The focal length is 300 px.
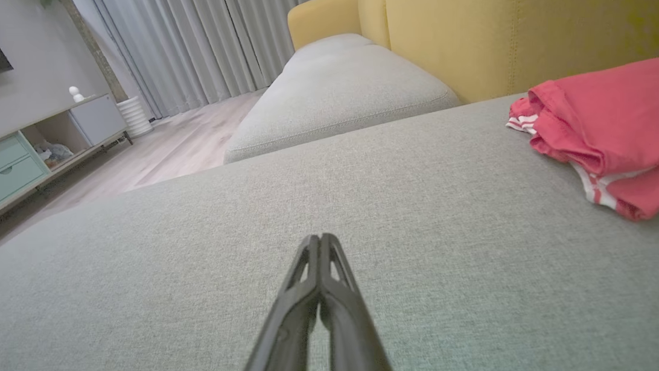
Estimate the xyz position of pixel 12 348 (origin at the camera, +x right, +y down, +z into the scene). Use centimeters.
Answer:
(-26.7, 13.6, 21.2)

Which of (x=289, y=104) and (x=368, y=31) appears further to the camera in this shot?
(x=368, y=31)

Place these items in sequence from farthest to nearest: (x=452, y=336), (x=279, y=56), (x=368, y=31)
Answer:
(x=279, y=56)
(x=368, y=31)
(x=452, y=336)

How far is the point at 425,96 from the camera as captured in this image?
0.643 metres

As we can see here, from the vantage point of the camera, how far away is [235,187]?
35.2 cm

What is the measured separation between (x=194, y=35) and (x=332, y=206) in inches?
150.68

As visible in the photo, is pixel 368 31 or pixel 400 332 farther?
pixel 368 31

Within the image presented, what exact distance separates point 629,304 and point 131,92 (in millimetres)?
4061

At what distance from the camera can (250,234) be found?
25.8 cm

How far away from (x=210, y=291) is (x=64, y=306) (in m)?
0.155

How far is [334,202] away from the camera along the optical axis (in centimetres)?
26.8

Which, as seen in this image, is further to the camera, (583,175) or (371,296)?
(583,175)

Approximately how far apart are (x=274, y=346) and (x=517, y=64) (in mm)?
641

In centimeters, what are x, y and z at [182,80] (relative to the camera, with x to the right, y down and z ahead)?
(-173.7, -123.7, 356.9)

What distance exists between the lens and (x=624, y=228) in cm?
18.1

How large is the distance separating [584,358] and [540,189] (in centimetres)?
13.0

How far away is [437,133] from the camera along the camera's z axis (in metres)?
0.354

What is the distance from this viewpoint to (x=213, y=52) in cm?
345.4

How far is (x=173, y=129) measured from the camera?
2931 millimetres

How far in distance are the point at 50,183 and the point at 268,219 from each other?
120.71 inches

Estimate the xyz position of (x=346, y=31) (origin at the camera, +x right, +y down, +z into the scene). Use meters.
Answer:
(0.140, -1.272, 2.620)

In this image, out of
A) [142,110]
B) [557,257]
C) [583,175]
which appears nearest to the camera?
[557,257]

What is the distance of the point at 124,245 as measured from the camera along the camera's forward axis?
302mm
